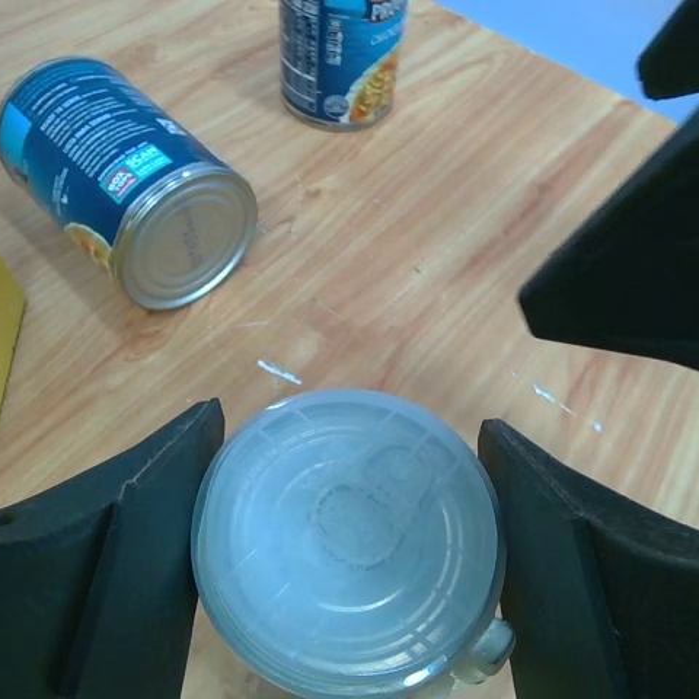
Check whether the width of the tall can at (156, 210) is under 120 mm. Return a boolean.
True

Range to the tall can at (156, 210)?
Approx. 253 mm.

